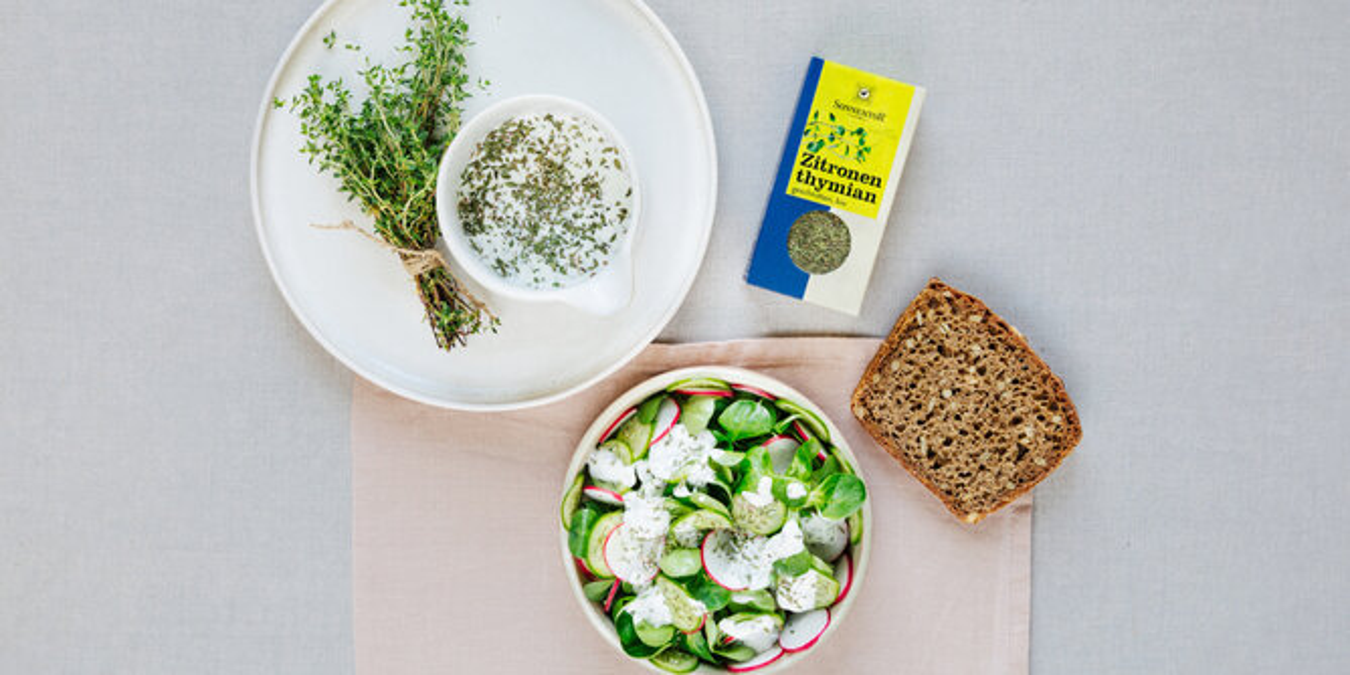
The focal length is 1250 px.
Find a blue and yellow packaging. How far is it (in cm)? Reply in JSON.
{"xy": [835, 184], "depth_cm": 71.0}
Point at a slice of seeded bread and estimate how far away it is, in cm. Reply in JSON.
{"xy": [965, 403], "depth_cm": 72.2}
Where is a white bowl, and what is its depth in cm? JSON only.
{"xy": [457, 243], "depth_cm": 64.5}
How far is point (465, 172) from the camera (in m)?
0.660
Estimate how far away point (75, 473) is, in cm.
75.0
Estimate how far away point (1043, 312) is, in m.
0.741
